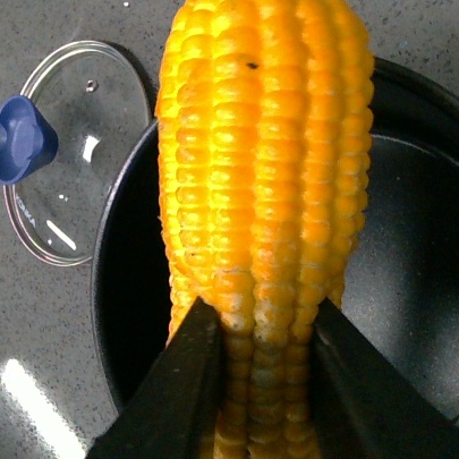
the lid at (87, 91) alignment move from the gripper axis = left: 9.5 cm, down: 2.7 cm
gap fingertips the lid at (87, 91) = 25.4 cm
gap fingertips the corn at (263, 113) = 4.1 cm
